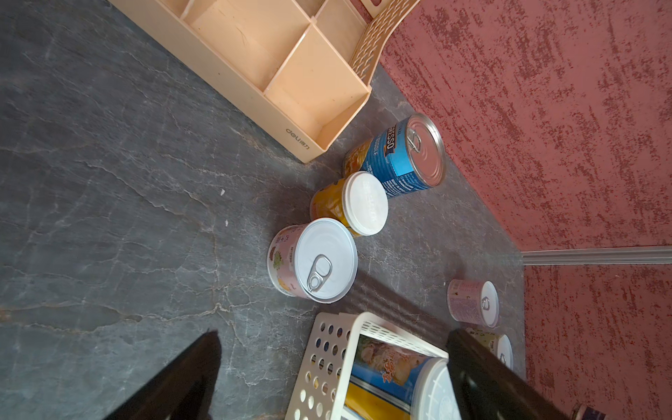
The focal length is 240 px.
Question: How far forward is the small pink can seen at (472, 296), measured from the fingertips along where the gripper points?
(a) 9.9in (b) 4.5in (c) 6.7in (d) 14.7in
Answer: a

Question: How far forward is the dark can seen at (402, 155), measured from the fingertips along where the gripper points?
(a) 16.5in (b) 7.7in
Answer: b

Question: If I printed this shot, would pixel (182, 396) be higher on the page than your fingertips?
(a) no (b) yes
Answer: a

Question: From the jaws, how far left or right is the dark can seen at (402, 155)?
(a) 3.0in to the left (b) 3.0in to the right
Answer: b

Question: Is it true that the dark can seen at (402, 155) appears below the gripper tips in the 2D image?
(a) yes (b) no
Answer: b

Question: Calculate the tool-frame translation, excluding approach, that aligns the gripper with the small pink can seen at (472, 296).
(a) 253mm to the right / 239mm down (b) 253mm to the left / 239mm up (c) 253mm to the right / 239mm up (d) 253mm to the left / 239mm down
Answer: a

